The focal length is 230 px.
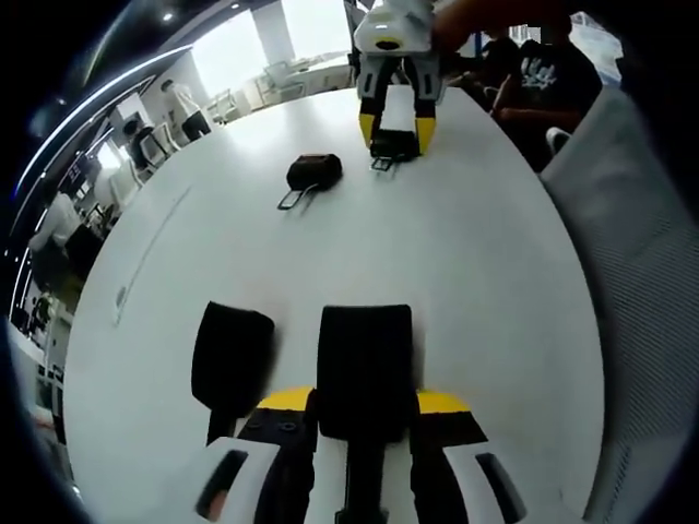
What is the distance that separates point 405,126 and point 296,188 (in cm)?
21.4

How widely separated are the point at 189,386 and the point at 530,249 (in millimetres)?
309

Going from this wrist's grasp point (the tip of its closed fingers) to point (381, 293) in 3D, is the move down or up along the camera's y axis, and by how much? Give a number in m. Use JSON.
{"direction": "up", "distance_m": 0.048}

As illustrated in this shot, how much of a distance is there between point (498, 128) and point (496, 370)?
15.04 inches

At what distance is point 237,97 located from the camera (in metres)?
2.914

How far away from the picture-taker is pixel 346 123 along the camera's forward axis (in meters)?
0.337

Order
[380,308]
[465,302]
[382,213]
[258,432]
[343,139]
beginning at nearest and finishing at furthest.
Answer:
[258,432] < [380,308] < [465,302] < [382,213] < [343,139]

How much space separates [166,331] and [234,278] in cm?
10.0

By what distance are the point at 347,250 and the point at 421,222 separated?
0.217 ft

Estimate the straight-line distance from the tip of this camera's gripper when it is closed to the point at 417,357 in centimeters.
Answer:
3.7

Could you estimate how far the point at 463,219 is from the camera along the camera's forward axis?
182 millimetres

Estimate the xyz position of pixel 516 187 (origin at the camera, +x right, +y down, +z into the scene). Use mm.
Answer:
(170, -99, 197)

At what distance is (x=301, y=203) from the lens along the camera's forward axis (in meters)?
0.224

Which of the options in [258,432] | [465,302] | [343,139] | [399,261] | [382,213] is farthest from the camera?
[343,139]

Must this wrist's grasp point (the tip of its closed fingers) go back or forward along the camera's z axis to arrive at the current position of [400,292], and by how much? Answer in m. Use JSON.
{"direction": "forward", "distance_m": 0.042}

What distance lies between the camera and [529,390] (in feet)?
0.348

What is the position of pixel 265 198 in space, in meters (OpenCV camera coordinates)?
(-0.110, -0.093, 0.244)

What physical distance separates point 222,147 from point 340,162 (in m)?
0.419

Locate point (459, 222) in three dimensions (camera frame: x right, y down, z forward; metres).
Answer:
(0.085, -0.047, 0.181)

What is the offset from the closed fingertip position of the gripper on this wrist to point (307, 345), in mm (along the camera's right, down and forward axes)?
(-38, -13, 31)

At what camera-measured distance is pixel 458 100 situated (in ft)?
1.214

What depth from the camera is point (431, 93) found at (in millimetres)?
189

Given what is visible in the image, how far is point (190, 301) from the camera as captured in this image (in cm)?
18.3

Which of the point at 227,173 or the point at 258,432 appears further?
the point at 227,173

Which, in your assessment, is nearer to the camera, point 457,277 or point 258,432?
point 258,432

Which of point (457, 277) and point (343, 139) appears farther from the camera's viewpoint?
point (343, 139)

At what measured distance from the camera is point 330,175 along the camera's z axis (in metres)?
0.224
